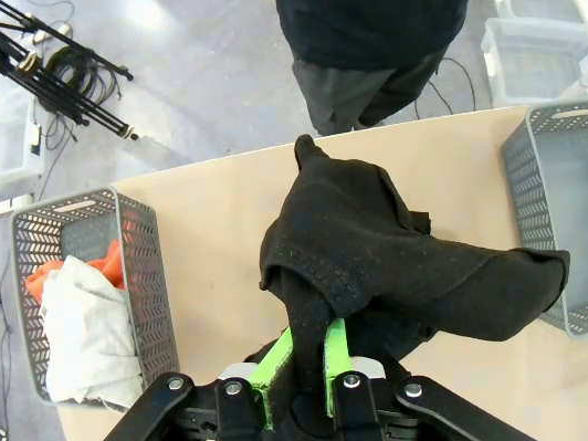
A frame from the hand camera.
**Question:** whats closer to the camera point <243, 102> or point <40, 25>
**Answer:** Point <40, 25>.

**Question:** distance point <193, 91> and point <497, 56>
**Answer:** Around 1.23 meters.

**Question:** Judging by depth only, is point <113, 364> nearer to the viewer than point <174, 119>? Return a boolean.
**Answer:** True

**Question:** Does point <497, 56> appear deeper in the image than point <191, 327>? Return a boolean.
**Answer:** True

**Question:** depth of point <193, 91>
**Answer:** Around 1.61 meters.

